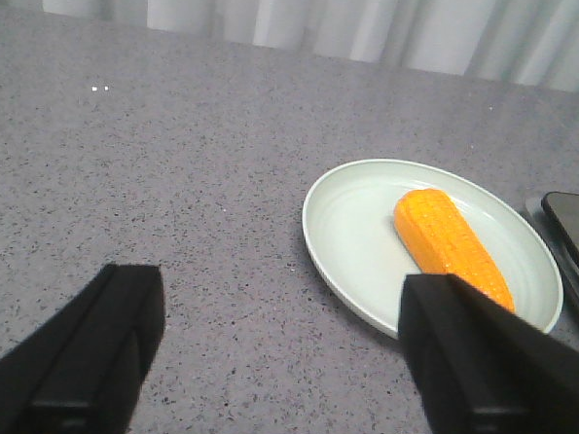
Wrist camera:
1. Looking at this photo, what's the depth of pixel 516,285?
Looks like 0.368m.
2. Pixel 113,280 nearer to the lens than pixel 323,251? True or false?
True
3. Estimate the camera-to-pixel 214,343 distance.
Maybe 0.298m.
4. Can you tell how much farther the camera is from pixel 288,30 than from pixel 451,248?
By about 0.316m.
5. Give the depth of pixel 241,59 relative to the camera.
Its depth is about 0.616m.
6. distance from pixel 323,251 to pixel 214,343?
Around 0.106m, point to point.
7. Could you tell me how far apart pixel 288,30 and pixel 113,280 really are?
Just about 0.616m.
